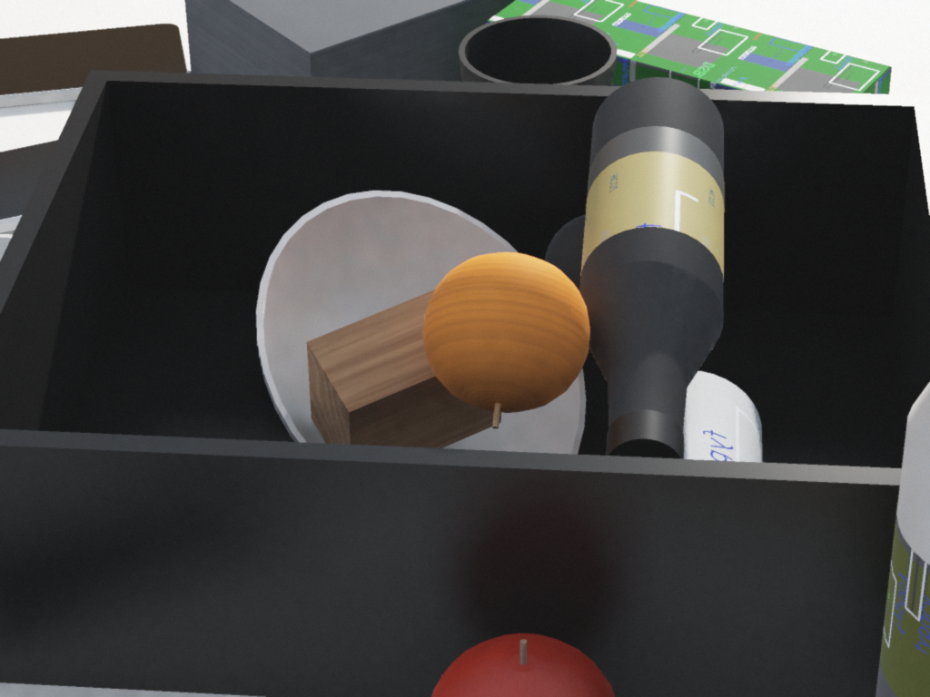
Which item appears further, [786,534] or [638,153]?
[638,153]

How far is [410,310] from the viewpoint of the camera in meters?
0.996

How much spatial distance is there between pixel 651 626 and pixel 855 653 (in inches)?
3.10

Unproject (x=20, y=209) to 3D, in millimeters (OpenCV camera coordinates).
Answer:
(-234, -73, 1249)

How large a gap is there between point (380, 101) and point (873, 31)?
42.2 cm

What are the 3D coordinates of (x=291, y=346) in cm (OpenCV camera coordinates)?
(-7.6, -0.1, 104.1)

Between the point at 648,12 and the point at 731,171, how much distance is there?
7.63 inches

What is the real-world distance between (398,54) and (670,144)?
0.305 meters

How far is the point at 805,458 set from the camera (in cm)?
106.9

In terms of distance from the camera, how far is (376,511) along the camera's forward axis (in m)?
0.890

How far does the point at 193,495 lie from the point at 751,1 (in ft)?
2.251

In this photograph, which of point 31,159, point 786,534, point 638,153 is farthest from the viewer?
point 31,159

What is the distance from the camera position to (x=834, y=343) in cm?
114.5

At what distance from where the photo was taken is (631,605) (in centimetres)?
90.4

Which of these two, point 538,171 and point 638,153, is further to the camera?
point 538,171

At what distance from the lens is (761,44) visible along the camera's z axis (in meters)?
1.256

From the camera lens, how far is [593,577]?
0.898 m

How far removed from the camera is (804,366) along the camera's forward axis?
1.129 metres

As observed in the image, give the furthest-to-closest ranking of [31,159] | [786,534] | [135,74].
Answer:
[31,159], [135,74], [786,534]

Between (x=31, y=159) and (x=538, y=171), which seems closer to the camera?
(x=538, y=171)

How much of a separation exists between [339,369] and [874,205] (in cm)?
29.9

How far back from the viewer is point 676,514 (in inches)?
34.55

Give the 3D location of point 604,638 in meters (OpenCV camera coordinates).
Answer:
(0.054, 0.112, 0.915)
